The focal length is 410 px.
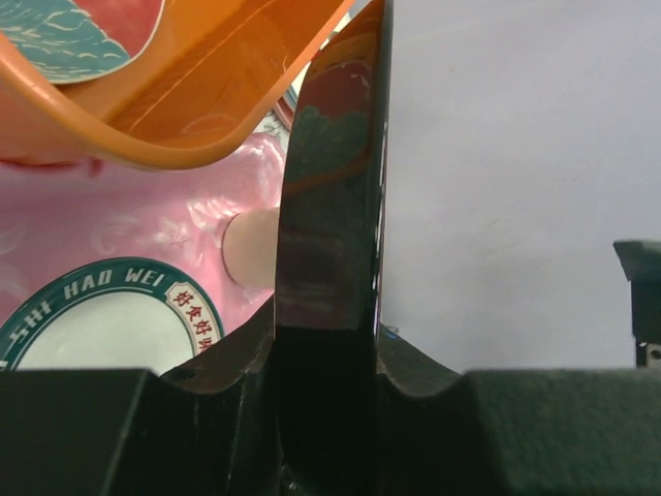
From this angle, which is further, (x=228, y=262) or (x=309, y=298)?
(x=228, y=262)

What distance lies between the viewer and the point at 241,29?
1.128ft

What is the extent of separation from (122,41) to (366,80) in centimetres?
26.0

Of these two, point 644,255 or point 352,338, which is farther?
point 644,255

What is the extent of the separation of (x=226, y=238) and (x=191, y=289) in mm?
75

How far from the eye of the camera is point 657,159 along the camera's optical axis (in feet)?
1.688

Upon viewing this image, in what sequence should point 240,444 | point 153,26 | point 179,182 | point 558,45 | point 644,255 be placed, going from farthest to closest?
point 558,45 > point 179,182 > point 153,26 > point 644,255 > point 240,444

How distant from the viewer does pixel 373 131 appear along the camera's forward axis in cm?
7.5

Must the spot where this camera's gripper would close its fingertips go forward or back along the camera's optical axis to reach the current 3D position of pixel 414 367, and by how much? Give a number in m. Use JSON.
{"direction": "back", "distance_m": 0.070}

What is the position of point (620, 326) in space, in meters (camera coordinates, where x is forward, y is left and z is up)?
(0.589, -0.439, -0.109)

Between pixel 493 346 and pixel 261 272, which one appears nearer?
pixel 261 272

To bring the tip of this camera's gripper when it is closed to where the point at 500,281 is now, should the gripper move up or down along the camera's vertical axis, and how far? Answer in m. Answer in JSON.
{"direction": "down", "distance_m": 0.031}

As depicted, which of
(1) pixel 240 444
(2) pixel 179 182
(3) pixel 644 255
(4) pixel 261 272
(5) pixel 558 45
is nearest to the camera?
(1) pixel 240 444

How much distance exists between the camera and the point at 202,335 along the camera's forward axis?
0.371 metres

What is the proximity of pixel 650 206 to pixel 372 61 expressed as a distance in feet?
2.028

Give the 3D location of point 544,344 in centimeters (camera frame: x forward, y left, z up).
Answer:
(65.2, -36.1, -15.1)

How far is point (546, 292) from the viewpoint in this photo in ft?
2.063

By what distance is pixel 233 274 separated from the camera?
0.412m

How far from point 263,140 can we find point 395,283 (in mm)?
428

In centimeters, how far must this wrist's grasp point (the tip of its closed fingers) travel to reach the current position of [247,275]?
26.4

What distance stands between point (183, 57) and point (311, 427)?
34.7cm

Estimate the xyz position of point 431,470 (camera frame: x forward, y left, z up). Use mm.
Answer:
(46, -13, -25)

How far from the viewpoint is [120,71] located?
0.979 feet

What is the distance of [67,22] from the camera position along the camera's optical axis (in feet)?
0.809

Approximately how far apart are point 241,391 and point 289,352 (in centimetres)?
1.7

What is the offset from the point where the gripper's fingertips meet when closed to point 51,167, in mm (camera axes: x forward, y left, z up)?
(79, 153, 66)

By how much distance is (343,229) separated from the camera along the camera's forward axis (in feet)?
0.237
